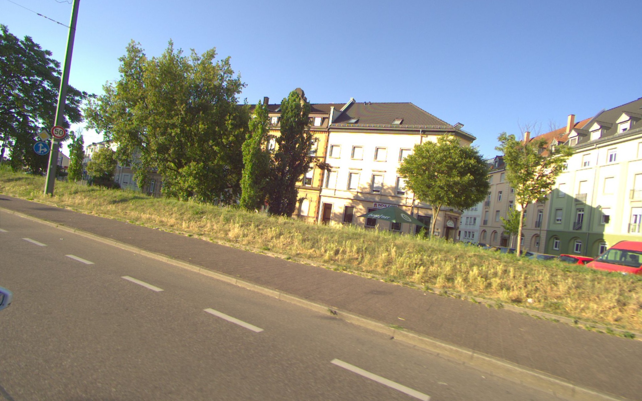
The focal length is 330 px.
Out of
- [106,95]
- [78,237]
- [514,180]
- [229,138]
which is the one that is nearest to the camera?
[78,237]

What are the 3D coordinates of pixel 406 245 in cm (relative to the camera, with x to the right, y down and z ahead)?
(242, 101, 955)

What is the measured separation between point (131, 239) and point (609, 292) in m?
11.4

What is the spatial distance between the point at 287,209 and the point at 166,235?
14.5 meters

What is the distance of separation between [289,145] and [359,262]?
1815 centimetres

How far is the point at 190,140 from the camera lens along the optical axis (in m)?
24.1

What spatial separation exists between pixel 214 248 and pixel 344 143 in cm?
2952

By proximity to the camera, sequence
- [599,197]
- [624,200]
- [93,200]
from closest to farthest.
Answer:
1. [93,200]
2. [624,200]
3. [599,197]

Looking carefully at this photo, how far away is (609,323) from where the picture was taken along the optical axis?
20.2 ft

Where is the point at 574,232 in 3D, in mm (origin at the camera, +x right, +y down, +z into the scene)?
(30355, 2620, 39665)

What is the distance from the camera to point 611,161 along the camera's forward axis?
3713 cm

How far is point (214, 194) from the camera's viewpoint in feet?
74.2

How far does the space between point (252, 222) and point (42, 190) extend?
13642 mm

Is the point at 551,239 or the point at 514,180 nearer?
the point at 514,180

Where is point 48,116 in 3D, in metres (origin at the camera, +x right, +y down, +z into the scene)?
(-33.52, -11.02, 40.45)

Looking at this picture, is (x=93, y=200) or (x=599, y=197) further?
(x=599, y=197)

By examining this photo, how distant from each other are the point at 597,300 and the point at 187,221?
1227 cm

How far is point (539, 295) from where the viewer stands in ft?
23.7

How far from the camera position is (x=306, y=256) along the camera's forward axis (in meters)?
9.15

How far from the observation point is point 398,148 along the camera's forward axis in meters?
34.5

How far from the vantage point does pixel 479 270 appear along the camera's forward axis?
8093mm

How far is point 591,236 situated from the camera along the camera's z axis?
3734 cm
